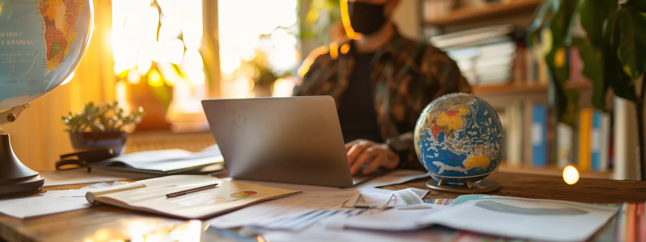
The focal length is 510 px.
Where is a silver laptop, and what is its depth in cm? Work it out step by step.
Position in the image: (282, 140)
Endpoints: (207, 118), (385, 171)
Size in the image = √((385 − 207)² + (171 − 118)²) = 186 px
Physical size ≈ 32.8 cm
Distance from the camera = focal length × physical size ÷ size in the image = 510 × 32.8 ÷ 186 = 89.9 cm
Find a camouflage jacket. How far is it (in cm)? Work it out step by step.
Position in the image: (389, 83)
Endpoints: (300, 68), (469, 92)
Size in the image = √((469 − 300)² + (92 − 68)²) = 171 px
Physical size ≈ 50.8 cm
Distance from the camera = focal length × physical size ÷ size in the image = 510 × 50.8 ÷ 171 = 151.5 cm
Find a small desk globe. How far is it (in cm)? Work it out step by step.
Position in the image: (460, 143)
Endpoints: (451, 94), (468, 192)
Size in the image = √((468 − 451)² + (192 − 94)²) = 99 px
Physical size ≈ 16.4 cm
Distance from the camera = focal length × physical size ÷ size in the image = 510 × 16.4 ÷ 99 = 84.5 cm
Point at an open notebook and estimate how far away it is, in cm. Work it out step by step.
Position in the image: (186, 202)
Endpoints: (85, 196), (300, 190)
Size in the image = √((300 − 85)² + (196 − 190)²) = 215 px
Physical size ≈ 32.9 cm
Distance from the camera = focal length × physical size ÷ size in the image = 510 × 32.9 ÷ 215 = 78.0 cm
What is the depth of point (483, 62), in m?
2.170
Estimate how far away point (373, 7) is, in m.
1.496
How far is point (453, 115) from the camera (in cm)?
83.0
